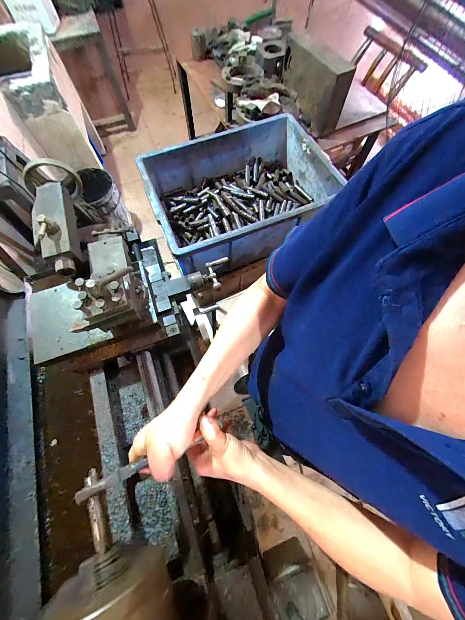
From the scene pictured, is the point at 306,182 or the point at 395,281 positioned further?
the point at 306,182

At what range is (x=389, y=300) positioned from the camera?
0.156m

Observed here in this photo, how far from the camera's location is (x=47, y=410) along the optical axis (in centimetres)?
64.6

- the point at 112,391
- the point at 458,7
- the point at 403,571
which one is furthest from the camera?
the point at 458,7

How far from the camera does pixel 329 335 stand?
0.248 m

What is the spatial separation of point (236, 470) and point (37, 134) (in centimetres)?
181.0

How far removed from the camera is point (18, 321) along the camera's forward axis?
70.4 centimetres

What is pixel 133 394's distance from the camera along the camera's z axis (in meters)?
0.510

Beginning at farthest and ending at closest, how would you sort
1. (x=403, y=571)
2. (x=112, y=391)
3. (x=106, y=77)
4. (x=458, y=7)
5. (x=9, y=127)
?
(x=106, y=77) → (x=9, y=127) → (x=458, y=7) → (x=112, y=391) → (x=403, y=571)

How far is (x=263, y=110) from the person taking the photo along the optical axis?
2.700 feet

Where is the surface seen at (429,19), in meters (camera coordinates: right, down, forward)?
(0.508, -0.751, 0.642)

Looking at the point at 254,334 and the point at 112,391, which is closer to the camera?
the point at 254,334

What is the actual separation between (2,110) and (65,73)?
75.6 cm

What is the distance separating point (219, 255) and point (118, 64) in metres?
2.042

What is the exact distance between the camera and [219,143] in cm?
74.7

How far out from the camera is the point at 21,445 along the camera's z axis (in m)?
0.585

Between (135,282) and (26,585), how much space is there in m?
0.625

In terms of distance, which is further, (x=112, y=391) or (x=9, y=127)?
(x=9, y=127)

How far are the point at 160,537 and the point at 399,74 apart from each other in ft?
6.519

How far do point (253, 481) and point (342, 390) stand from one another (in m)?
0.190

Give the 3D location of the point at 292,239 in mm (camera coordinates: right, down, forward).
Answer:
(81, -95, 335)

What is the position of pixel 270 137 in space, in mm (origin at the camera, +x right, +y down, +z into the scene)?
(121, -546, 784)

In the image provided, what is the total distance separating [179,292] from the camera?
1.719 feet
